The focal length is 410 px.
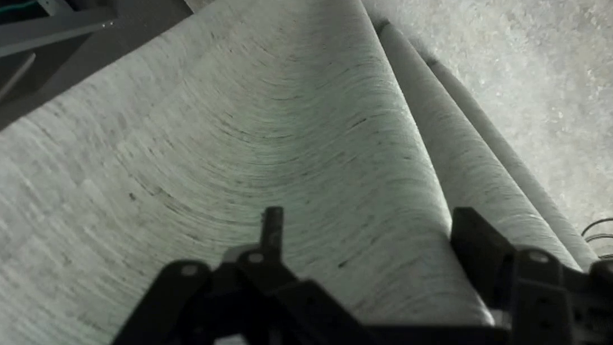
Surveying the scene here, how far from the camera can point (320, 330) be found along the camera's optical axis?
3.36 inches

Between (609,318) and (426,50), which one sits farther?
(426,50)

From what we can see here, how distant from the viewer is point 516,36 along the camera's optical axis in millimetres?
1253

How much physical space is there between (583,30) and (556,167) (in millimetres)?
470

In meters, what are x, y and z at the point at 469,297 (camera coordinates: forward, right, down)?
(0.142, 0.055, 0.042)

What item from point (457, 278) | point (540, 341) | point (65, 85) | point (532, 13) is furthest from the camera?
point (65, 85)

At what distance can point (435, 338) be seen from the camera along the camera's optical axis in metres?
0.092

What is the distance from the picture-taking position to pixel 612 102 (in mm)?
1351

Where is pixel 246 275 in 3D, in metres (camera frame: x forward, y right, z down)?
(0.112, -0.016, 0.028)

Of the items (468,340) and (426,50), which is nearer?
(468,340)

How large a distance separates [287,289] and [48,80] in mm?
1783

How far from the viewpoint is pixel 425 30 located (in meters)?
1.271

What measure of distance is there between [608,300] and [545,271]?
17 millimetres

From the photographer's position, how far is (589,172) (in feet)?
4.833

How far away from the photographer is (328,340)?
0.269 feet

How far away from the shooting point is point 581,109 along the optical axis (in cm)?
136.9

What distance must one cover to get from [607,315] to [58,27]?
1375mm

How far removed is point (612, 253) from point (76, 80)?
6.955 feet

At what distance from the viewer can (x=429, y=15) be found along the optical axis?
49.41 inches

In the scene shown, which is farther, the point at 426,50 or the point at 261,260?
the point at 426,50

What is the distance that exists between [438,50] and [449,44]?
0.036 metres

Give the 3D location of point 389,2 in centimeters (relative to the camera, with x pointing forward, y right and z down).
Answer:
(126.5, 25.0, -51.4)

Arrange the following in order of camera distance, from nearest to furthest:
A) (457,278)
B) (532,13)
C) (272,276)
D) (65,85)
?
1. (272,276)
2. (457,278)
3. (532,13)
4. (65,85)
